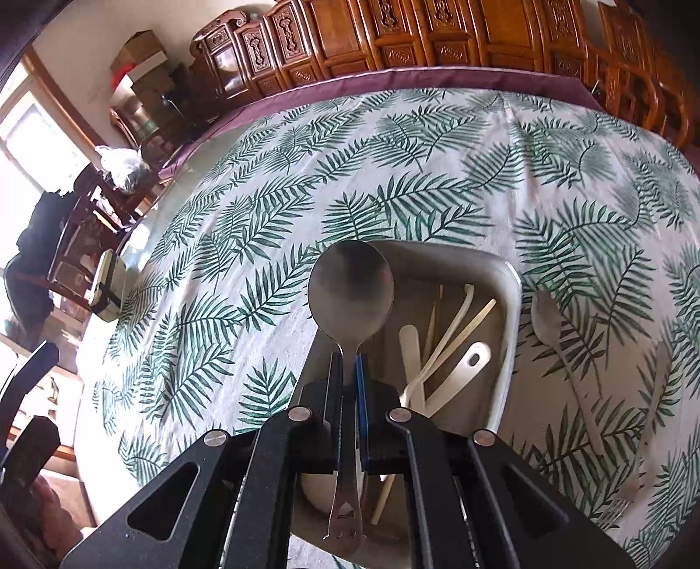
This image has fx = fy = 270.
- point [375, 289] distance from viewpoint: 137 mm
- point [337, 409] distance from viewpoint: 81 mm
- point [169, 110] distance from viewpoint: 1045 mm
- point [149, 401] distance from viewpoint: 269 mm
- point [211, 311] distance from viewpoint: 296 mm
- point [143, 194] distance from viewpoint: 1240 mm
